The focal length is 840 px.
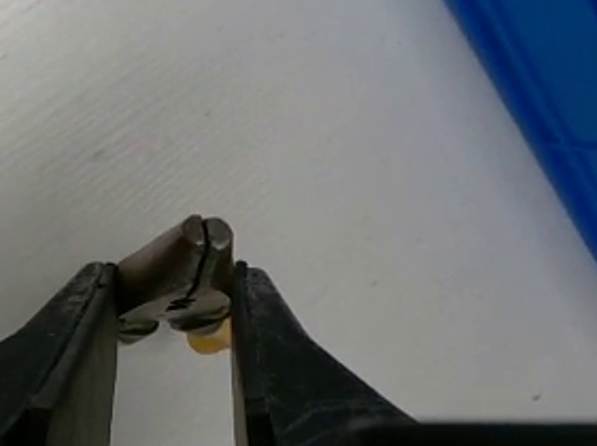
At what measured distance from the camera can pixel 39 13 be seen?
0.26 meters

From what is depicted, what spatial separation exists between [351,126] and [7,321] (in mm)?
145

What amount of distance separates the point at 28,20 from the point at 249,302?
18.0cm

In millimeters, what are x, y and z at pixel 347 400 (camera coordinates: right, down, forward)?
(5, 18, 88)

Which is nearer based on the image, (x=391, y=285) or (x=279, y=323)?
(x=279, y=323)

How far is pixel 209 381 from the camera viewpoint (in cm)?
31.2

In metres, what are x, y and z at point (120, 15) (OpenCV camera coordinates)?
(-0.060, -0.070, 0.276)

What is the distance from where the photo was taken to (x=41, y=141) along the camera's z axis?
27.1 centimetres

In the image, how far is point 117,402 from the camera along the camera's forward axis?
11.74 inches

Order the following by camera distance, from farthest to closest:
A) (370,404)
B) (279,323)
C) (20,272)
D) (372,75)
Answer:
(372,75)
(20,272)
(279,323)
(370,404)

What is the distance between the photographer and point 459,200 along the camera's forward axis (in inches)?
13.66

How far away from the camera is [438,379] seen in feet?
1.17

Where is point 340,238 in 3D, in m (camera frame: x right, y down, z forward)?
(0.016, 0.006, 0.326)

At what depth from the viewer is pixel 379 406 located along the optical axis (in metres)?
0.09

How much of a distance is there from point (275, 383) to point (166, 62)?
21.1cm

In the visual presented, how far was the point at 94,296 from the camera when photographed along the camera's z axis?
0.404ft

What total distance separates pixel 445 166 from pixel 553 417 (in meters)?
0.13

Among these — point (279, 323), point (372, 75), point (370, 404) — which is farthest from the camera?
point (372, 75)

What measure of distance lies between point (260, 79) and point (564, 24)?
0.340ft

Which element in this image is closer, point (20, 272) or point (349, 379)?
point (349, 379)

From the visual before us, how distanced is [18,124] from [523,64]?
0.19 meters

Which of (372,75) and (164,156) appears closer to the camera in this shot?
(164,156)

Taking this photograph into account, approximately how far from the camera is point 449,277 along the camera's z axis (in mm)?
351
